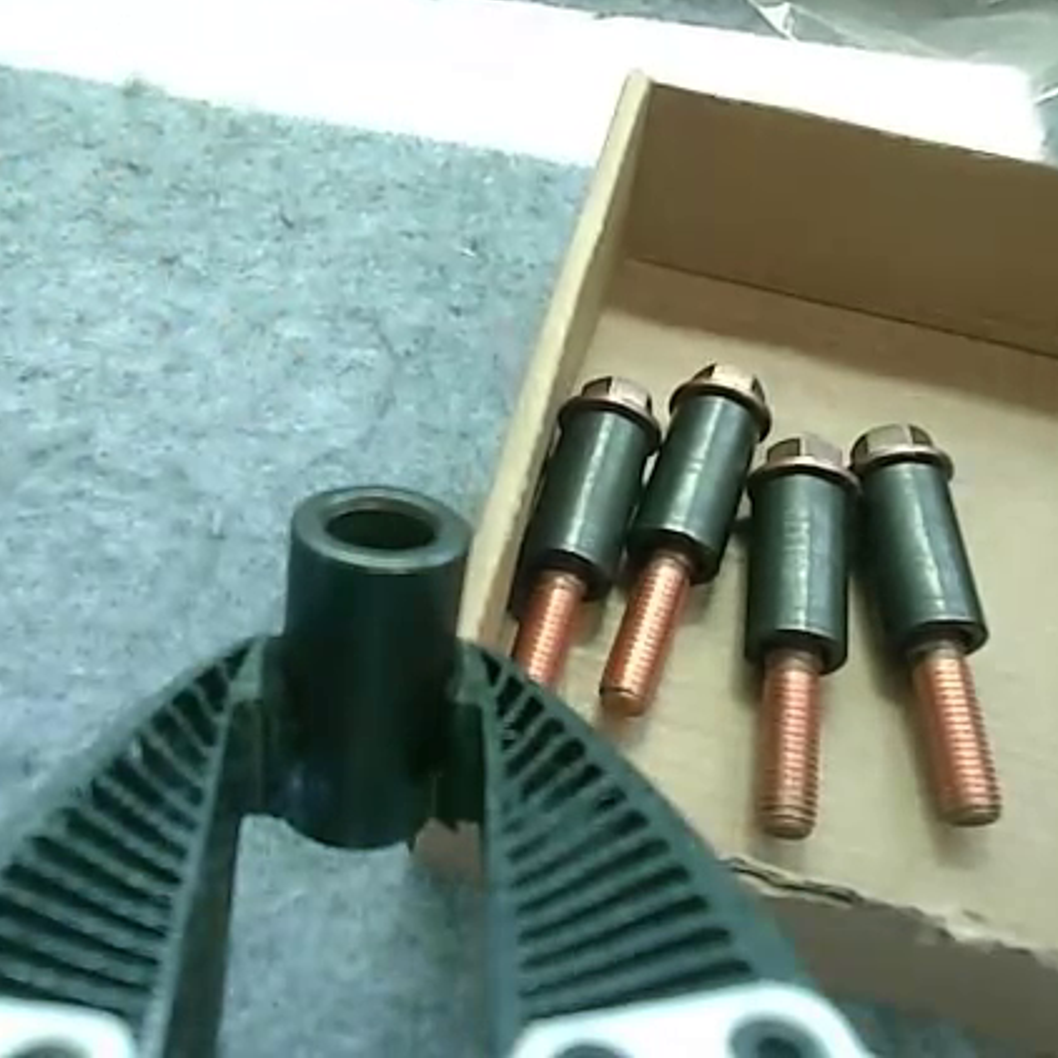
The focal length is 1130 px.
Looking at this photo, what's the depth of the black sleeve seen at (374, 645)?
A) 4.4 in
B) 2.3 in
A
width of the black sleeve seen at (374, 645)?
0.7 in
